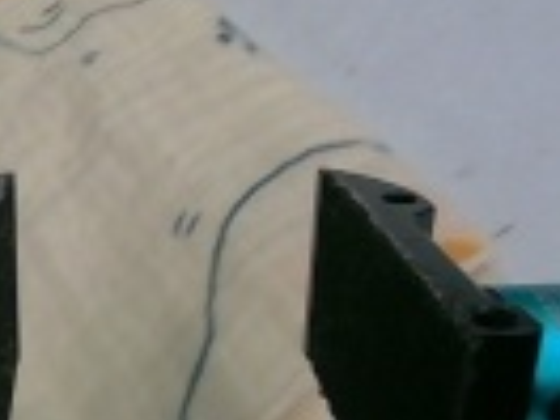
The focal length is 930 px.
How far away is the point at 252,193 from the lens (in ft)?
0.54

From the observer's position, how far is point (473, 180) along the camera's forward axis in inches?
7.33

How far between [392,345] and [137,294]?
8.6 cm

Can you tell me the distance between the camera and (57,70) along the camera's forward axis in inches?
7.46

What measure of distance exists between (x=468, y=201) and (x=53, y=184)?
0.260 ft

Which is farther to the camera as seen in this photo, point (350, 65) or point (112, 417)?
point (350, 65)

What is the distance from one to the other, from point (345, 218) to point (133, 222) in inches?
3.17

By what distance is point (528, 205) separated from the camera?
182 millimetres

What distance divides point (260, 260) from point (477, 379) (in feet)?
0.27

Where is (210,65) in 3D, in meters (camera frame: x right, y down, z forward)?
(-0.014, -0.028, 0.183)

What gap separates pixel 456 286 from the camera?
82mm

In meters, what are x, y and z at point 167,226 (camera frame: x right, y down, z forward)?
(-0.021, 0.003, 0.168)

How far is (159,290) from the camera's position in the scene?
0.541ft

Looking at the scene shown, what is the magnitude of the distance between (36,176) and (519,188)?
0.09 meters

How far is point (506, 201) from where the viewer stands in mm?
183

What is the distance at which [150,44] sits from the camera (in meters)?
0.19

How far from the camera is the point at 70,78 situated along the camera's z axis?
188 mm

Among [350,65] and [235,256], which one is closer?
[235,256]

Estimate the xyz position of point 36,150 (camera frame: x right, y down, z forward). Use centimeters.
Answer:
(-5.0, -1.2, 18.4)

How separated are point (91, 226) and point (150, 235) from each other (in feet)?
0.05
